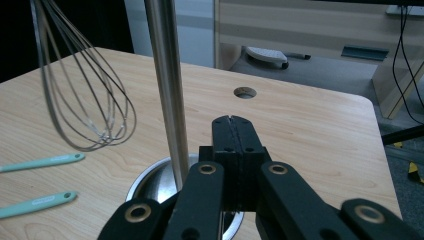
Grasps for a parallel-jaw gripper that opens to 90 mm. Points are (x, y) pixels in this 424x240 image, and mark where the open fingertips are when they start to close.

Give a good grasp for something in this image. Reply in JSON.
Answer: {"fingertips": [[47, 128], [66, 121]]}

